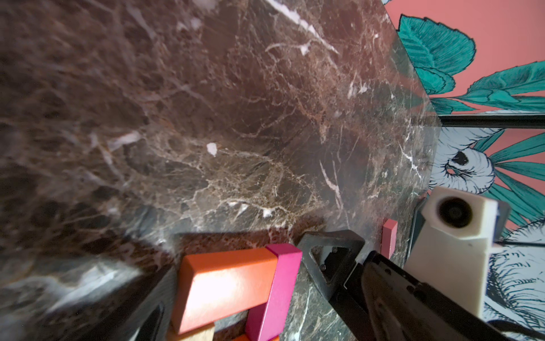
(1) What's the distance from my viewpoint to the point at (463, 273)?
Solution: Approximately 141mm
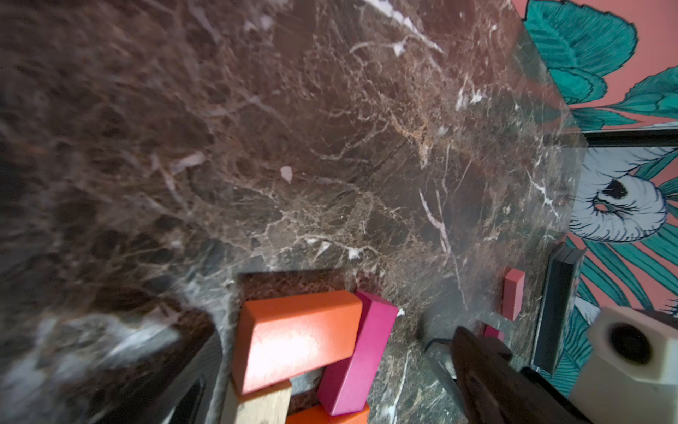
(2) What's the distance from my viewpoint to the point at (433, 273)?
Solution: Approximately 200mm
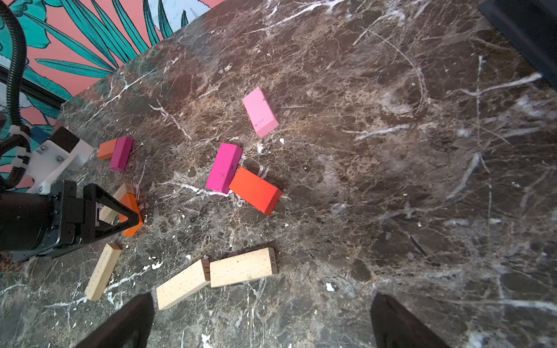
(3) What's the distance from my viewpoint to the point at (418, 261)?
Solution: Approximately 188mm
